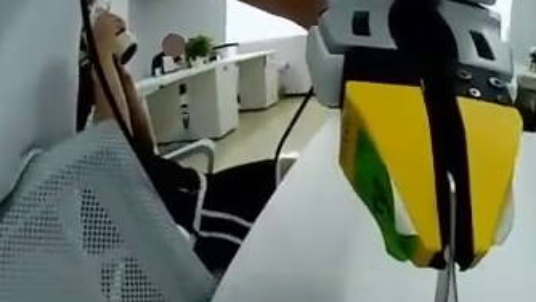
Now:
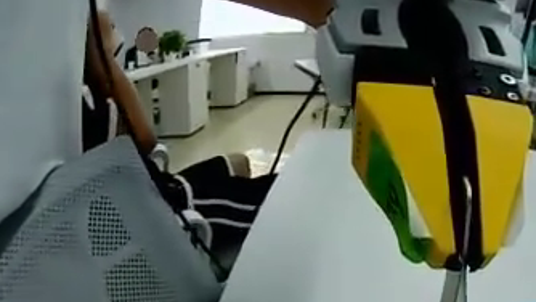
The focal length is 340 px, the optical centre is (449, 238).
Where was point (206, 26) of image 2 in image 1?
[232, 30]
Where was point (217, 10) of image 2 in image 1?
[242, 14]
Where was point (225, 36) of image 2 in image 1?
[253, 39]
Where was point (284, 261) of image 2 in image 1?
[288, 257]
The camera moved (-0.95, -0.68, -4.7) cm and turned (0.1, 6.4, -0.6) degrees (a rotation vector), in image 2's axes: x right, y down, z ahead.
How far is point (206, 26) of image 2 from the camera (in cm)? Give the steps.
Match in image 1: (232, 30)
Lens distortion: too large to triangulate
Depth ≈ 291.4 cm
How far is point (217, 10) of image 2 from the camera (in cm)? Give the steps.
Match in image 1: (242, 14)
Lens distortion: too large to triangulate
Depth ≈ 284.9 cm
